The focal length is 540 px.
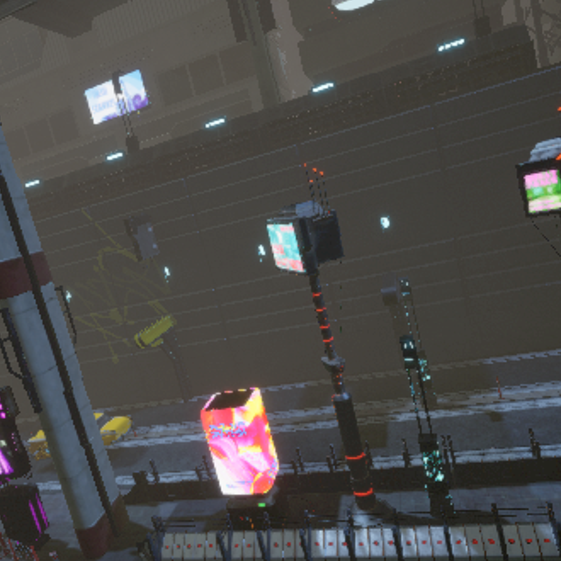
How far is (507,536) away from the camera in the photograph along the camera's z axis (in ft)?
46.0

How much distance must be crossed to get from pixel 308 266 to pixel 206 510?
1012cm

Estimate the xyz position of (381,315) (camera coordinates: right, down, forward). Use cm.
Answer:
(474, 178, 2761)

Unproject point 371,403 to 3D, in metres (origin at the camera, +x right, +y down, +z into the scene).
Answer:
(3.85, 5.53, 24.74)

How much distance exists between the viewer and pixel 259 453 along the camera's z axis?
874 inches

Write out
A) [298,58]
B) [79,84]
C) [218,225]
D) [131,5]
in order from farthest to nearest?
[298,58], [79,84], [131,5], [218,225]

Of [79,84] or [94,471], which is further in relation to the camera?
[79,84]

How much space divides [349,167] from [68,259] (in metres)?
16.4

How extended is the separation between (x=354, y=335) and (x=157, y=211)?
12180mm

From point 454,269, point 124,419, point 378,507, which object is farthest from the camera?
point 454,269

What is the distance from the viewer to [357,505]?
16.8 metres

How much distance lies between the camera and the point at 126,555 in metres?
16.9

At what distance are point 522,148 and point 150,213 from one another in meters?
17.6

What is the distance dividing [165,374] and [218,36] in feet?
84.3

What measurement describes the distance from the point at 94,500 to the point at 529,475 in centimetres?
1353

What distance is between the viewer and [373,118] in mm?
26213

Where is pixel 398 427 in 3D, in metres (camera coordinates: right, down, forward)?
(4.48, 5.84, 22.01)

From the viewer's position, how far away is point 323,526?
54.6ft

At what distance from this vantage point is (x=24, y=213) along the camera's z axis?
16628 mm

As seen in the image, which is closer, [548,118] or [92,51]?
[548,118]

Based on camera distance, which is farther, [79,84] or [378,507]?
[79,84]

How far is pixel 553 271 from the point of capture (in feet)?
84.7

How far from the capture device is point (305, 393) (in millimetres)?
27548
